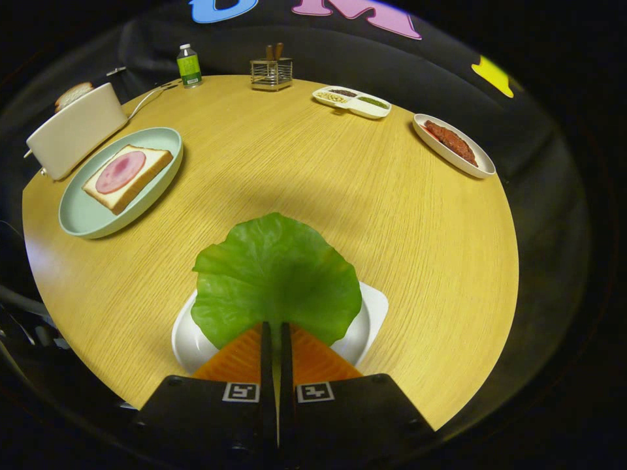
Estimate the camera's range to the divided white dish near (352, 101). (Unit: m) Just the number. 0.359
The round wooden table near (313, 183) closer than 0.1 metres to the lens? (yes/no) No
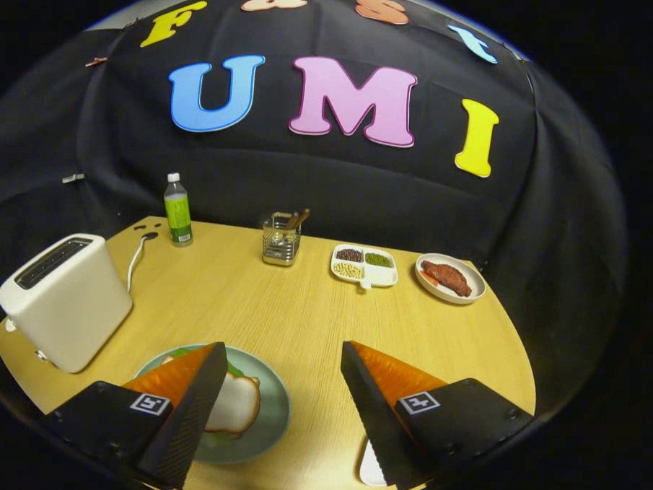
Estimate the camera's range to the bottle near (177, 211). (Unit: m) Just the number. 0.509
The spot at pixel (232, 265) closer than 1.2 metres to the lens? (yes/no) Yes
